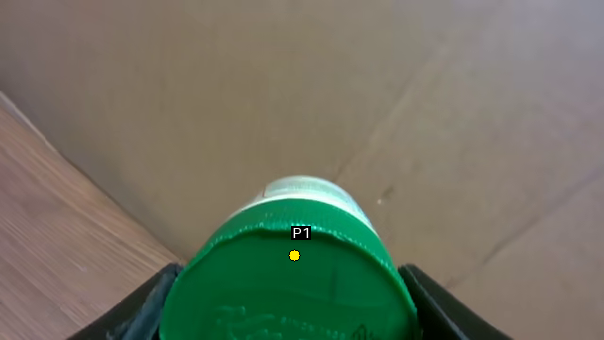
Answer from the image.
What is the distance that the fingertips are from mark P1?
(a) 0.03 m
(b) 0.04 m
(a)

